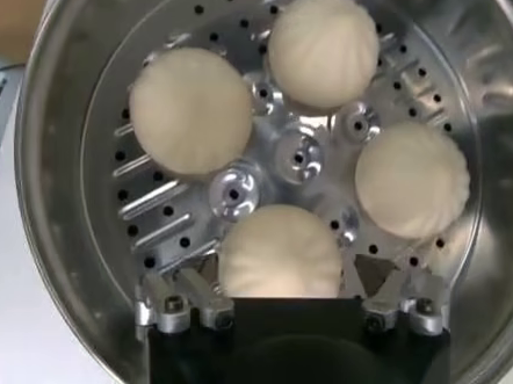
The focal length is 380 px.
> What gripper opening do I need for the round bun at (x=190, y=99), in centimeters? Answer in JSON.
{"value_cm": 7.1}
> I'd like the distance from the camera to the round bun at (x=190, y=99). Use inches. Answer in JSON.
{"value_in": 8.6}
